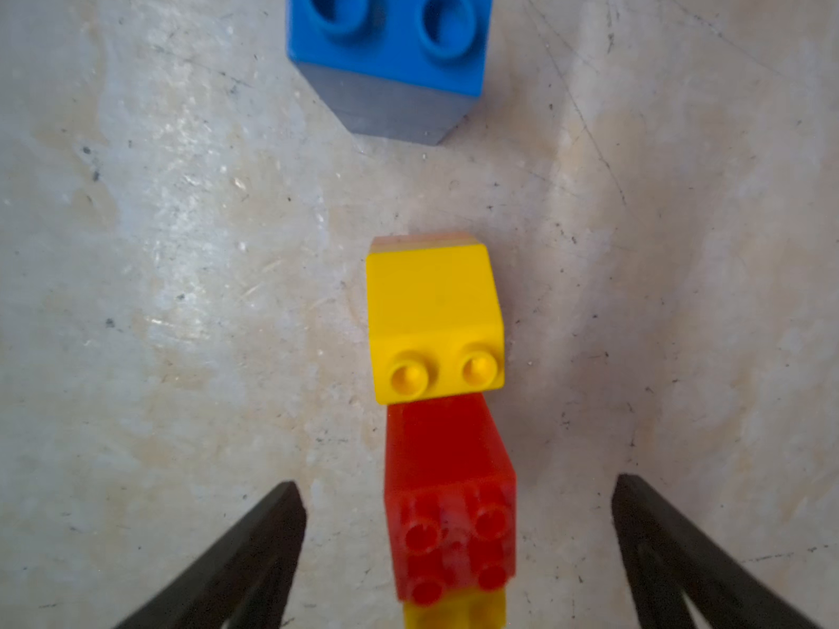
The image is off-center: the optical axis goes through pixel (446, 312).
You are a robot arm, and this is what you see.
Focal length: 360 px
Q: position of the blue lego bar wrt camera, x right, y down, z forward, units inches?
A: (-0.4, -1.6, 2.4)
